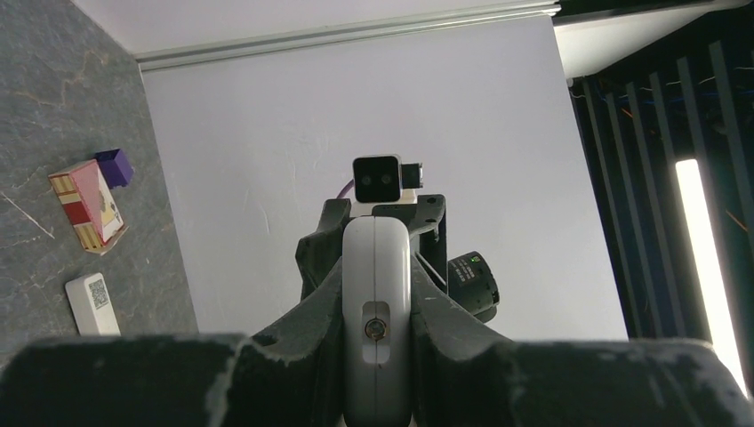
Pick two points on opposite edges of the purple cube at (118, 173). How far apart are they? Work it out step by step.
Actual size ≈ 4.7 cm
Opposite edges: (108, 151), (124, 186)
Apparent size = √((124 − 108)² + (186 − 151)²) = 38 px
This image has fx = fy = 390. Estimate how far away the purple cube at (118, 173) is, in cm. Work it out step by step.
Distance = focal length × actual size / apparent size = 390 × 4.7 / 38 = 48.2 cm
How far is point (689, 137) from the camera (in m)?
1.858
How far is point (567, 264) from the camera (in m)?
0.907
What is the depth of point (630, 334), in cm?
236.8
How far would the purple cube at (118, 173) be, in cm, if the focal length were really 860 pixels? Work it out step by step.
Distance = focal length × actual size / apparent size = 860 × 4.7 / 38 = 106.4 cm
